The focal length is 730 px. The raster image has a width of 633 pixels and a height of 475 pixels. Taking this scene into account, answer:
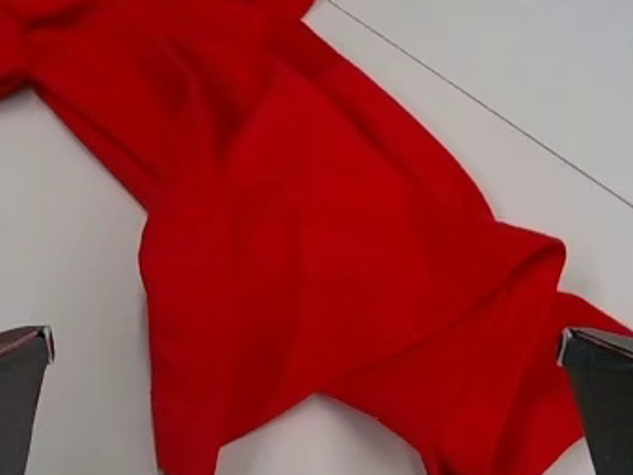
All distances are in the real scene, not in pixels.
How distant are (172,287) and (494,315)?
0.324ft

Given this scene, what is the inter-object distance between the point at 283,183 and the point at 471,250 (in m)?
0.070

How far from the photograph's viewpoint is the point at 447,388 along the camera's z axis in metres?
0.205

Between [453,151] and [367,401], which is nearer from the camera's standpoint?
[367,401]

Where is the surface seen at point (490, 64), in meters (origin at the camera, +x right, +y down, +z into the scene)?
(0.076, -0.075, 0.331)

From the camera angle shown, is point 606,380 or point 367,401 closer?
point 606,380

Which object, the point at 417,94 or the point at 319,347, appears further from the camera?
the point at 417,94

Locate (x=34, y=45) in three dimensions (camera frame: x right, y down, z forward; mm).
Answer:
(-128, -87, 329)

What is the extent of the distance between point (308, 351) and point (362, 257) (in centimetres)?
3.8

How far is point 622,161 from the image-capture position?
0.932ft

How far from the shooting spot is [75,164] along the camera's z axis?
0.986ft

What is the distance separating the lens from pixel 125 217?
0.912 ft

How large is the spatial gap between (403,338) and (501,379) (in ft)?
0.099

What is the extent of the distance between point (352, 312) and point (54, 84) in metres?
0.172

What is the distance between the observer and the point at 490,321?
215 millimetres

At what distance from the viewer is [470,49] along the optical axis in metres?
0.340

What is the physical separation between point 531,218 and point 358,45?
0.129m

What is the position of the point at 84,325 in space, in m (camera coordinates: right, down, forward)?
(-0.079, 0.030, 0.243)

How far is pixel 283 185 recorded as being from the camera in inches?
10.14

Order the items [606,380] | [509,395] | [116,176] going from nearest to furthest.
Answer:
1. [606,380]
2. [509,395]
3. [116,176]

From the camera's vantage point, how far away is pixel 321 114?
0.278m

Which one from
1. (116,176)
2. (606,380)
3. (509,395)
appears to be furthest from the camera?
(116,176)

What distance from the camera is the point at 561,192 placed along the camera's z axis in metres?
0.276
